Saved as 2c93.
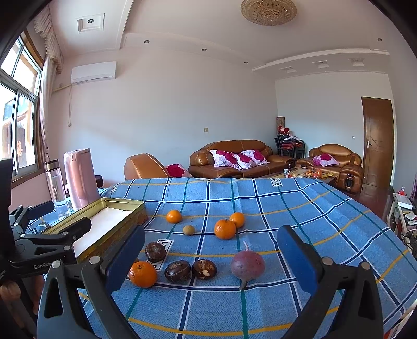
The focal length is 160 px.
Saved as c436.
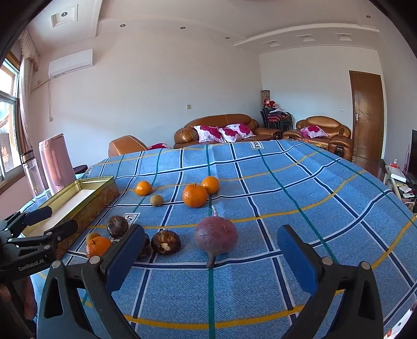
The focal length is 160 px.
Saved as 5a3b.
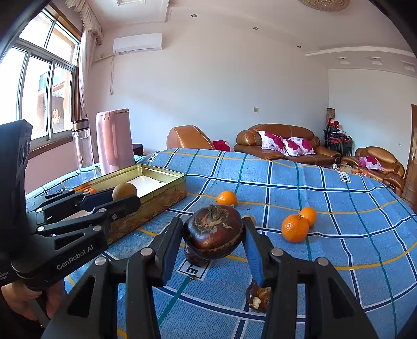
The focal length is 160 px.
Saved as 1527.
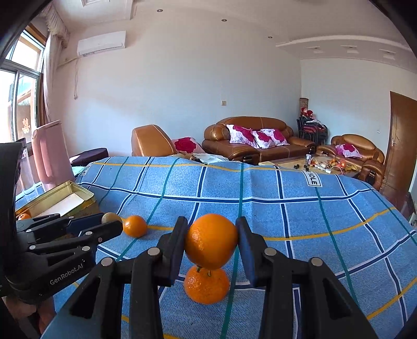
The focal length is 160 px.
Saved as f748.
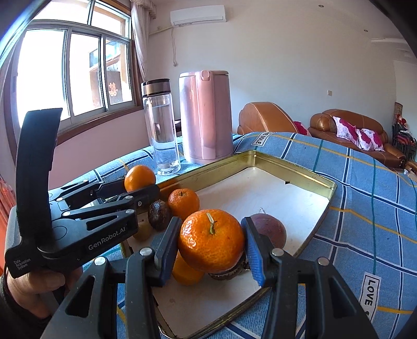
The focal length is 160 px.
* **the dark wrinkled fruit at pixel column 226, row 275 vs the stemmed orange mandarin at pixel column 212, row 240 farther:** dark wrinkled fruit
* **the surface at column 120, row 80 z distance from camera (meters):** 1.5
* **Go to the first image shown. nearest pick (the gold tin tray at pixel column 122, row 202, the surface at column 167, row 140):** gold tin tray at pixel column 122, row 202
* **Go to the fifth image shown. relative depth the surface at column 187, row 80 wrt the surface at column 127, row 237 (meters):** 0.2
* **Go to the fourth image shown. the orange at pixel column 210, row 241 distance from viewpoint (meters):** 0.1
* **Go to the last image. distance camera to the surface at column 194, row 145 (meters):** 0.4
